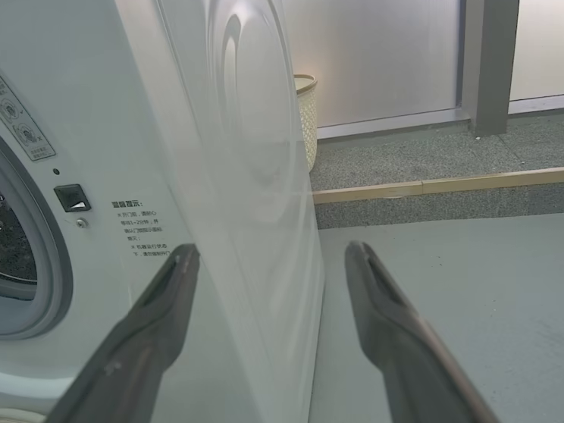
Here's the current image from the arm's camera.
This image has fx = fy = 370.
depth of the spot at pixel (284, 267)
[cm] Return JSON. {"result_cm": 48.0}
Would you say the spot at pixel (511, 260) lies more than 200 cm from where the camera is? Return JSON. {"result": false}
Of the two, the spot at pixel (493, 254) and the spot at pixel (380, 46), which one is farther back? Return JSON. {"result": "spot at pixel (380, 46)"}
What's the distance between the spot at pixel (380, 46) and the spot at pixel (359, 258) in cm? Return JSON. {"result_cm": 114.5}
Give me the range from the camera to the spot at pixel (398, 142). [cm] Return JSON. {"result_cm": 113.5}
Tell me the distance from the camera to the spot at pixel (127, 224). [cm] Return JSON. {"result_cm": 25.4}
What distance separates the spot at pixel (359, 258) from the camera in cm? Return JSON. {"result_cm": 10.0}
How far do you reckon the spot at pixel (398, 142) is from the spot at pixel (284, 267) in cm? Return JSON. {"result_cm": 79.2}
